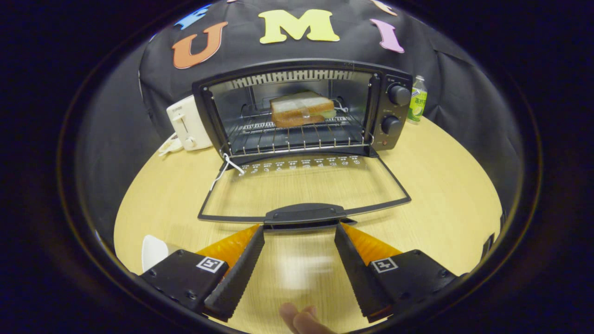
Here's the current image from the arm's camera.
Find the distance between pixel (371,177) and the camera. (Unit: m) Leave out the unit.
0.211
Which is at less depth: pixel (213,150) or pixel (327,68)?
pixel (327,68)
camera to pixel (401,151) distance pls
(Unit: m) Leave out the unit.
0.268
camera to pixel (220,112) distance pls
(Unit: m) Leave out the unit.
0.194
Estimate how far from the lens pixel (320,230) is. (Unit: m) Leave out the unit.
0.156
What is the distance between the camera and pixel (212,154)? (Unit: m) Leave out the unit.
0.290
